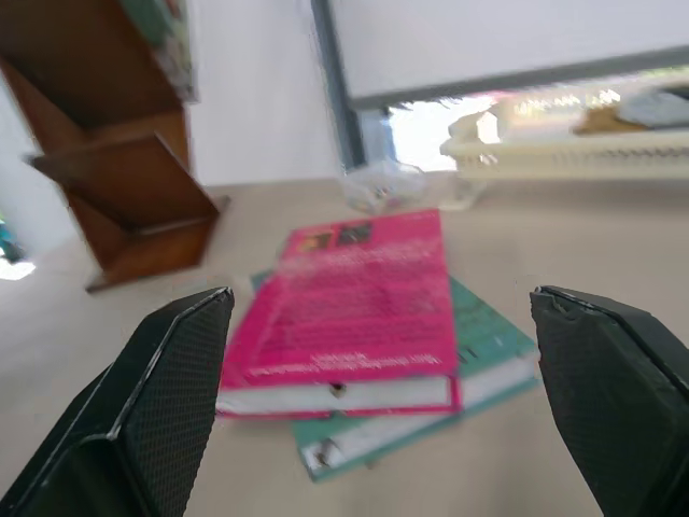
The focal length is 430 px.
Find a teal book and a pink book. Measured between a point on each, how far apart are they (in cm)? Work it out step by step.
Teal book: at (496, 352), depth ≈ 27.5 cm
Pink book: at (348, 329), depth ≈ 27.6 cm
Offset in the image plane ≈ 9.8 cm
Depth offset = 27.6 - 27.5 = 0.1 cm
Total distance = sqrt(offset in the image plane^2 + depth offset^2) = sqrt(9.8^2 + 0.1^2) = 9.8 cm
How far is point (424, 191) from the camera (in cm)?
60.5
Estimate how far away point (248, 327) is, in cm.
30.9
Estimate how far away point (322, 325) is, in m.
0.29
